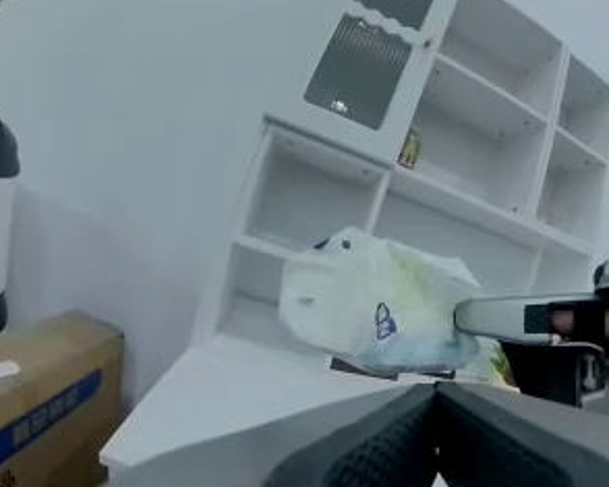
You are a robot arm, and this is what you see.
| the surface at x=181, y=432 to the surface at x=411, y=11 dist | 38 in |
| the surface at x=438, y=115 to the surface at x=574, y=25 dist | 36 in |
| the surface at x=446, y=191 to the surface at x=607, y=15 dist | 61 in |
